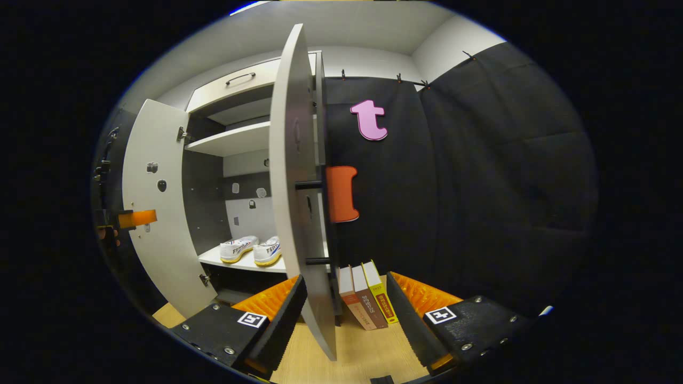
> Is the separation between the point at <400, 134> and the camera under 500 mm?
no
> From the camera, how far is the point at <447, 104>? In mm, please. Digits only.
736
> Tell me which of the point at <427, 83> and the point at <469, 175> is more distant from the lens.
point at <427, 83>
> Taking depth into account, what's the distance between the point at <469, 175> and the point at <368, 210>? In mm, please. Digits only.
597
